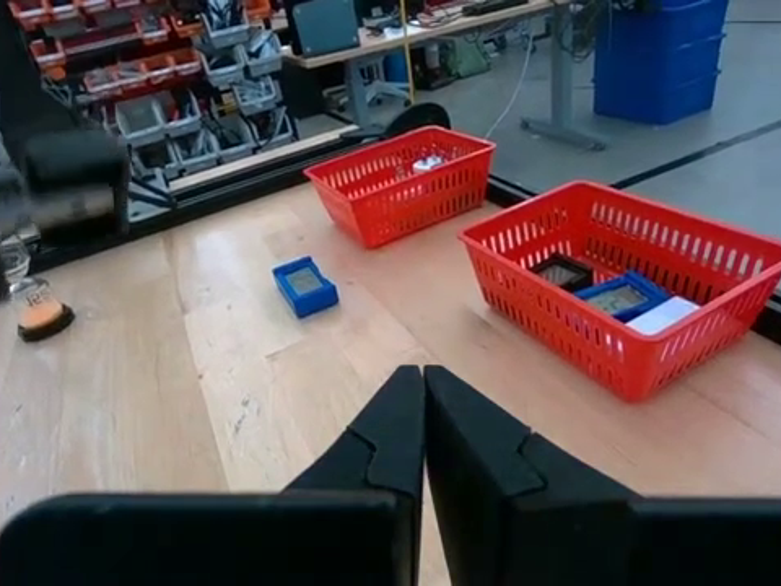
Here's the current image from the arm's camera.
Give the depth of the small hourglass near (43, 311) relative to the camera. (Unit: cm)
45.5 cm
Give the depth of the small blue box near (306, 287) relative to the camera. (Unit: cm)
41.8 cm
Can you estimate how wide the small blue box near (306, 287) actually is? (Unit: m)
0.035 m
